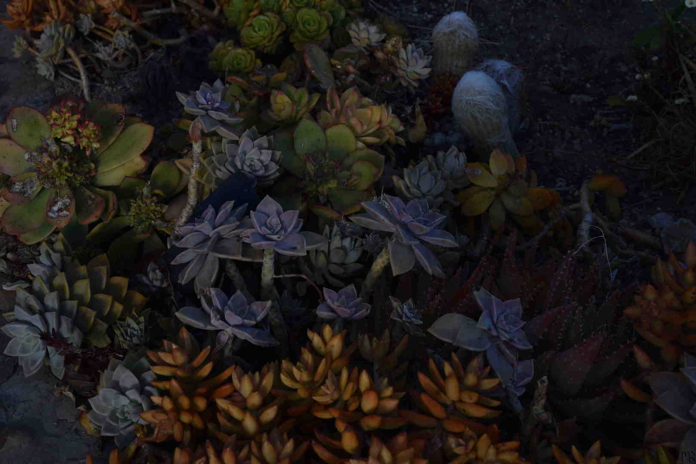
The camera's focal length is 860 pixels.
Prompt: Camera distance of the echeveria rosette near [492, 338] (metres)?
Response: 0.785 m.

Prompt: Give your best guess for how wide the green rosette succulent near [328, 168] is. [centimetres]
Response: 12.8 cm wide.

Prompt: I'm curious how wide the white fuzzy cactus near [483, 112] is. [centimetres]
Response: I'd say 6.9 cm.

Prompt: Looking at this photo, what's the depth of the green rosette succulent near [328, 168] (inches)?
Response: About 38.1 in.

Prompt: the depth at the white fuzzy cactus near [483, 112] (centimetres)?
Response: Roughly 112.2 cm from the viewpoint.

